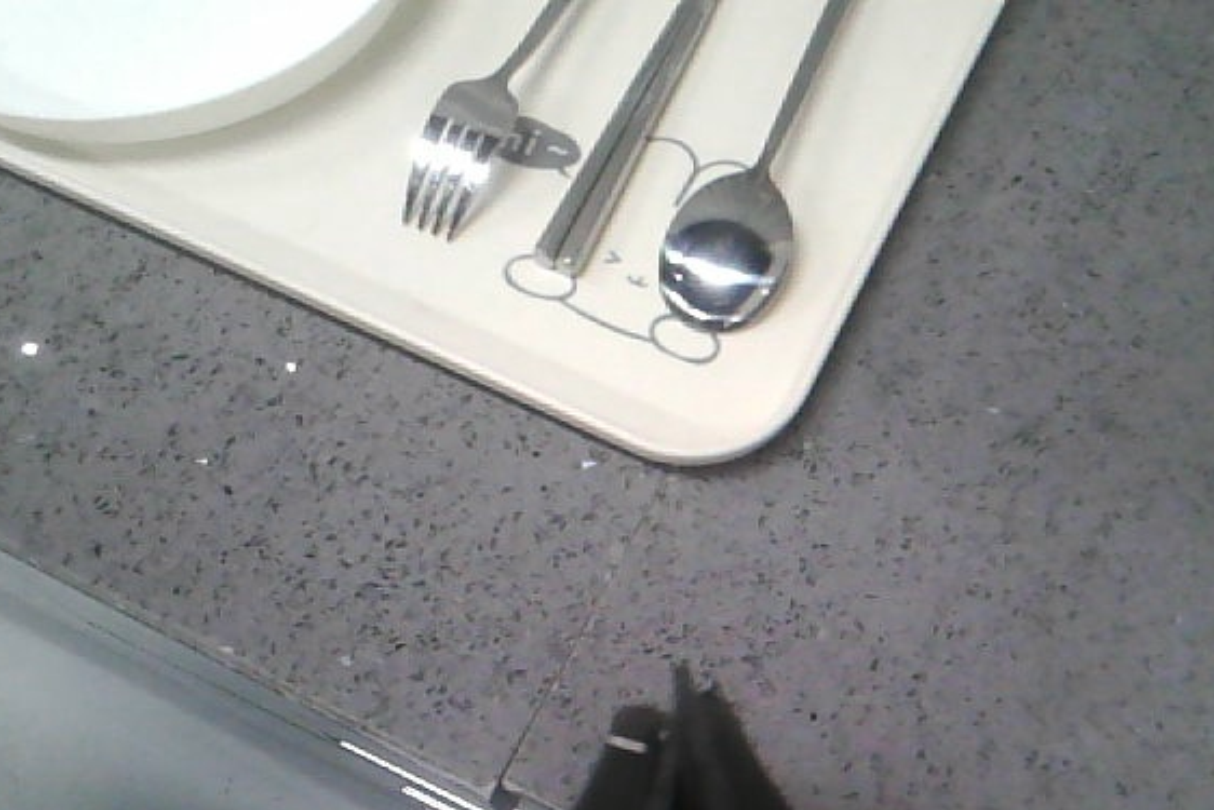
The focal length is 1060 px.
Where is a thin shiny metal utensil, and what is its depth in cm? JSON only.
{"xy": [471, 119], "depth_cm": 31.5}
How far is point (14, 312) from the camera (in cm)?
30.3
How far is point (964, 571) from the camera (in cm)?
27.6
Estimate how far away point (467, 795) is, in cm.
25.9
